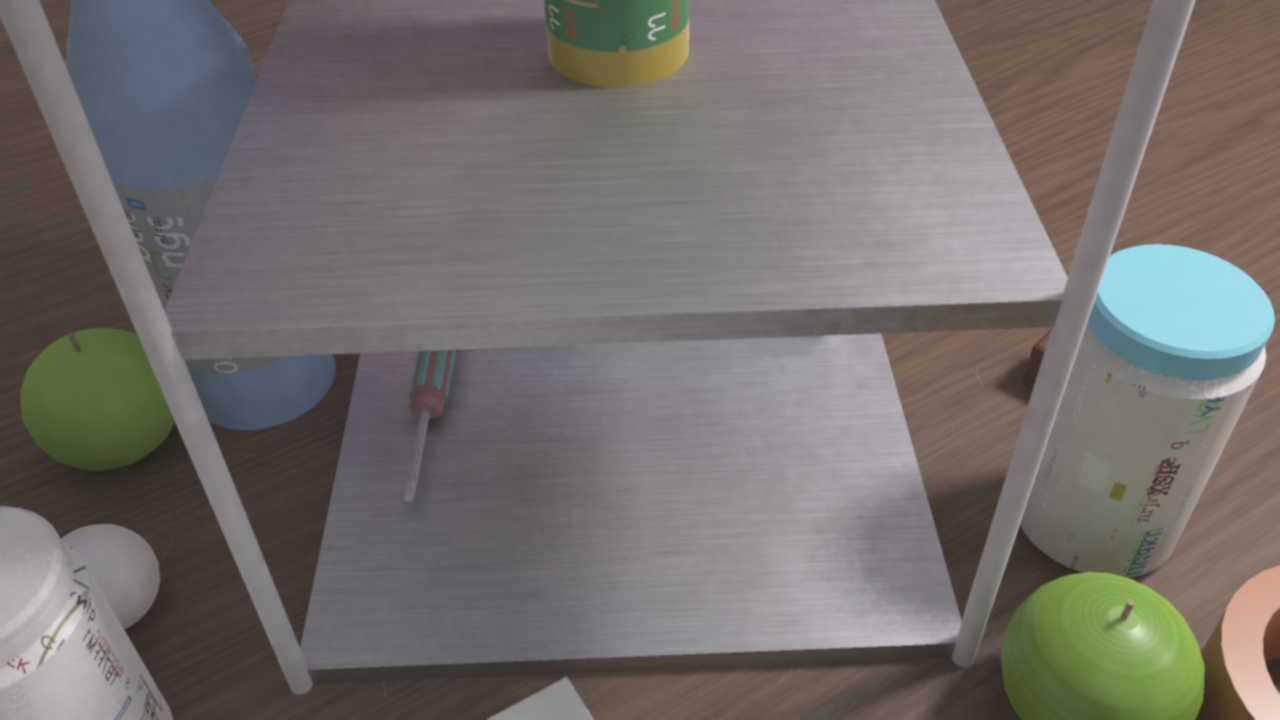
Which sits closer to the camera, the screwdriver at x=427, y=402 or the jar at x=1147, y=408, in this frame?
Looks like the jar.
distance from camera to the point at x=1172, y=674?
412 mm or so.
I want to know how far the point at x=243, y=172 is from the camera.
I'd say 407 mm.
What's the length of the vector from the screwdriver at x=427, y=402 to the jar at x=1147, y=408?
~324 mm
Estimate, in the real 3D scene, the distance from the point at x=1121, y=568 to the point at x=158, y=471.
About 456 mm.
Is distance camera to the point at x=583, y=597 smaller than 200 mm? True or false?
False.
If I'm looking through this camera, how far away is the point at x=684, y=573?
Roughly 507 mm from the viewpoint.
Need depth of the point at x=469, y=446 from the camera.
Maybe 564 mm.
